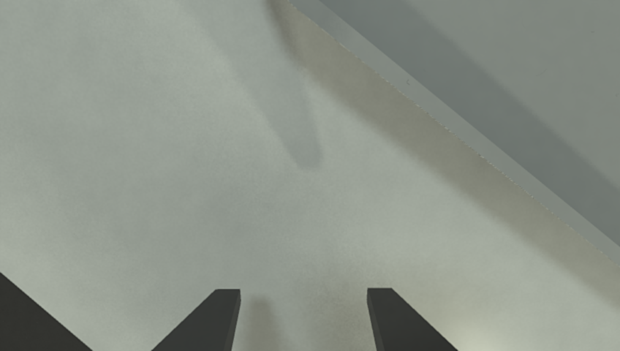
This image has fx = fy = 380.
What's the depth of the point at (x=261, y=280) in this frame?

127 millimetres

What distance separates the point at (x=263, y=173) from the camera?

112 millimetres

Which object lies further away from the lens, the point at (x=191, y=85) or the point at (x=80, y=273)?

The point at (x=80, y=273)

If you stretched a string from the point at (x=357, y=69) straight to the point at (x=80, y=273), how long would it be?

109 millimetres

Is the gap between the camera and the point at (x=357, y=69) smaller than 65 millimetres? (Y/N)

N

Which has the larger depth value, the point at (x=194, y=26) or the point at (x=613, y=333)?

The point at (x=613, y=333)

